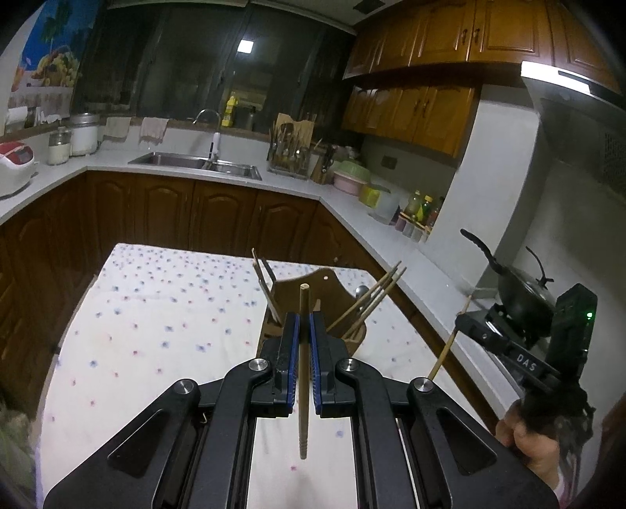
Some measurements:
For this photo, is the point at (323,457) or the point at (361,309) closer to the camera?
the point at (323,457)

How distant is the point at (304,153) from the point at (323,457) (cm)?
162.8 cm

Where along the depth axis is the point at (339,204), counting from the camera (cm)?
130.1 cm

